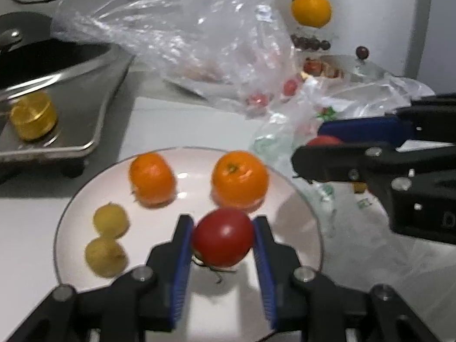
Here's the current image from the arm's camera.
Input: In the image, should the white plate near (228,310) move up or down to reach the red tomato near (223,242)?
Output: up
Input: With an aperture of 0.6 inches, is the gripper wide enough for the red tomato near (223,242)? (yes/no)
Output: no
